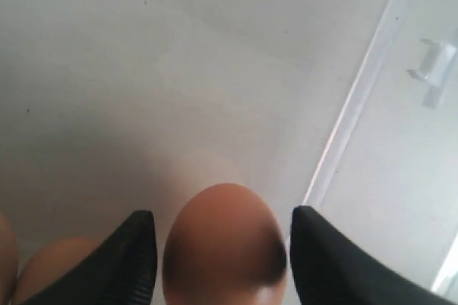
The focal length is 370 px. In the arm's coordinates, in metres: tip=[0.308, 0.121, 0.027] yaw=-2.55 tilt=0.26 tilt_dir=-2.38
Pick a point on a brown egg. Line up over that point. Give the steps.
Brown egg: at (224, 260)
Spot straight below the gripper: (222, 237)
Error right in the image ~ -0.003 m
Error up in the image ~ 0.001 m
Image right, in the arm's axes = (cos(yaw), sin(yaw)) = (cos(-2.55), sin(-2.55)) = (-0.830, -0.558)
Image up, in the arm's axes = (-sin(yaw), cos(yaw)) = (0.558, -0.830)
Move = error right * image right + error up * image up = -0.003 * (-0.830, -0.558) + 0.001 * (0.558, -0.830) = (0.003, 0.001) m
New position = tip + move = (0.308, 0.121) + (0.003, 0.001) = (0.311, 0.122) m
Length of the move = sqrt(0.003**2 + 0.001**2) = 0.003 m
Lined up already (within 0.02 m)? 0.003 < 0.02, so yes
